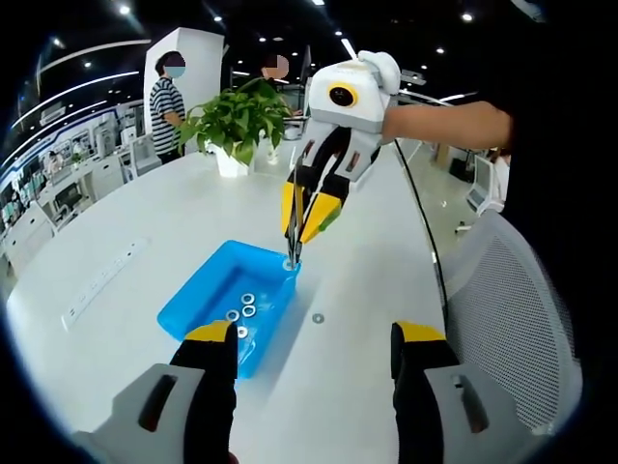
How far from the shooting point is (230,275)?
29.2cm

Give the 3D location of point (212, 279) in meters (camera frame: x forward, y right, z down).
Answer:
(0.259, -0.141, 0.066)

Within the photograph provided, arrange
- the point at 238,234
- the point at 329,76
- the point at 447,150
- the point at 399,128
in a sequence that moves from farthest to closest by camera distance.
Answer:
the point at 447,150 → the point at 238,234 → the point at 399,128 → the point at 329,76

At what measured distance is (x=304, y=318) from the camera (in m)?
0.250

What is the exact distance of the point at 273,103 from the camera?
0.524 meters

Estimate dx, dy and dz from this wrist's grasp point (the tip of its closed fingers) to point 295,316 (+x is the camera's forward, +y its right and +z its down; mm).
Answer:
(136, -25, 51)

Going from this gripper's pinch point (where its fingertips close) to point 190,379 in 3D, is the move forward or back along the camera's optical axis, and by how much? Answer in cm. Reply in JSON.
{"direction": "back", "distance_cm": 6.9}

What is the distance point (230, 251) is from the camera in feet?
0.946

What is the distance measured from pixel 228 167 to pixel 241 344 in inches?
23.61

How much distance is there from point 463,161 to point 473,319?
506.7cm

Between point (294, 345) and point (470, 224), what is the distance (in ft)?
8.985

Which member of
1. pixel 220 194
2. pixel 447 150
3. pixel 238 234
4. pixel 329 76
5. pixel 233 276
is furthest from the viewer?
pixel 447 150

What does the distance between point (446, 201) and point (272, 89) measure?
117.17 inches

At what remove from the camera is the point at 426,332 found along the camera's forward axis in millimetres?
85

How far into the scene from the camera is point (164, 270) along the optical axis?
0.943 ft

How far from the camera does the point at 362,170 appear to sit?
7.04 inches

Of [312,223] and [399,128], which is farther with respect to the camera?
[399,128]

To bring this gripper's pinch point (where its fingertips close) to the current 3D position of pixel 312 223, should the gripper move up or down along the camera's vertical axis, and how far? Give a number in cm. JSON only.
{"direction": "up", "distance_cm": 6.6}

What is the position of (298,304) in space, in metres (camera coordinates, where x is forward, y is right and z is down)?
(0.269, -0.018, 0.098)

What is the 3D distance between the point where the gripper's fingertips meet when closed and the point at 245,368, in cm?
10.5

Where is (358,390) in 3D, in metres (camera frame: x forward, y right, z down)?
(0.170, 0.051, 0.172)

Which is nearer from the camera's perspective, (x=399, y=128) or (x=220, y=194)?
(x=399, y=128)

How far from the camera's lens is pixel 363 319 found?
251 mm

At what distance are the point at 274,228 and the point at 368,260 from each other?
199 millimetres

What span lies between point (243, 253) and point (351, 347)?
0.198 metres

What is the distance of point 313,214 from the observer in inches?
6.85

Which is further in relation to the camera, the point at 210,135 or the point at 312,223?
the point at 210,135
